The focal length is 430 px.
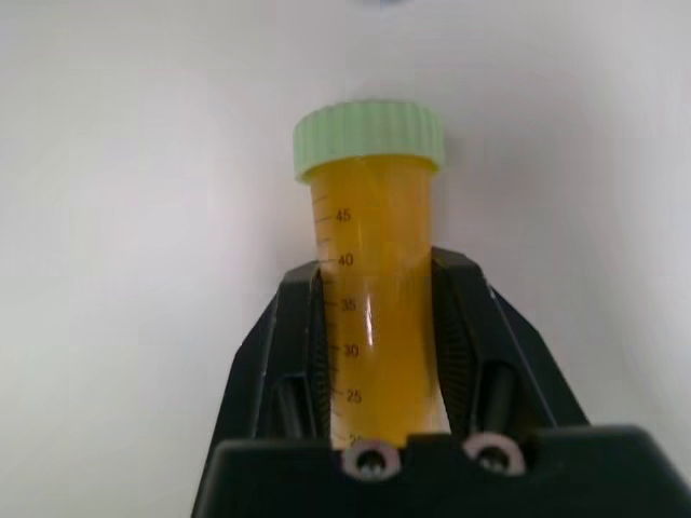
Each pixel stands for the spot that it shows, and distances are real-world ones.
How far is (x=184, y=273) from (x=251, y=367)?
50mm

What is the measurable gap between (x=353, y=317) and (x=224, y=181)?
5.1 centimetres

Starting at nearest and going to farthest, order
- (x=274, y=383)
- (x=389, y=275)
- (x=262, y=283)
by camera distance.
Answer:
(x=274, y=383)
(x=389, y=275)
(x=262, y=283)

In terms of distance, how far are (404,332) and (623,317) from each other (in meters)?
0.071

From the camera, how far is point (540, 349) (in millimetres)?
67

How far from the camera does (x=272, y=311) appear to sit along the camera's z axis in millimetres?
79

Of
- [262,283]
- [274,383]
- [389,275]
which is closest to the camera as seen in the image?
[274,383]

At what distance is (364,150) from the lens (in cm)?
8.1

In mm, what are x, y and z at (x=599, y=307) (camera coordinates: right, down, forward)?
(70, 13, 114)

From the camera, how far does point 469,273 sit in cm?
8.2

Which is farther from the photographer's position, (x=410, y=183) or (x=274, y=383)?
(x=410, y=183)

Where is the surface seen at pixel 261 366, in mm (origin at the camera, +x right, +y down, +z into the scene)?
(-12, 17, 67)

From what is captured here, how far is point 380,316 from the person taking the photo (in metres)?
0.084

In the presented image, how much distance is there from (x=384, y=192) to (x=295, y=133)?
0.087ft

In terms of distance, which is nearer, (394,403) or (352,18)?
(394,403)

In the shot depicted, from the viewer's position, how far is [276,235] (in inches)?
4.20

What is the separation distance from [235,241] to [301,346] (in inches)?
1.89

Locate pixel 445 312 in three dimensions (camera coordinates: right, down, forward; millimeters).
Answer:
(20, 10, 81)

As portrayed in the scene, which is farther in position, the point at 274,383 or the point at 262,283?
the point at 262,283

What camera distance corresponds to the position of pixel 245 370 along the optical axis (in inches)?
2.62

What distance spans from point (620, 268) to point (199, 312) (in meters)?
0.113

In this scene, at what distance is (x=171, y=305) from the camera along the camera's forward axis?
4.23 inches

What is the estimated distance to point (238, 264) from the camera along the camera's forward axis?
10.7 centimetres
